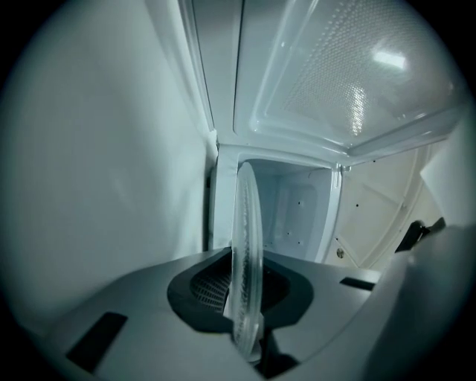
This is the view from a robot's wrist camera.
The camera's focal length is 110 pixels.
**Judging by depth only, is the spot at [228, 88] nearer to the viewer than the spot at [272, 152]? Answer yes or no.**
Yes

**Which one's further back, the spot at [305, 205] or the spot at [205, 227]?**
The spot at [305, 205]

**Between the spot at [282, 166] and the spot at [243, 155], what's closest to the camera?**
The spot at [243, 155]

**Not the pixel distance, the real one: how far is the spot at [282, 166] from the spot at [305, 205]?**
Approx. 123mm

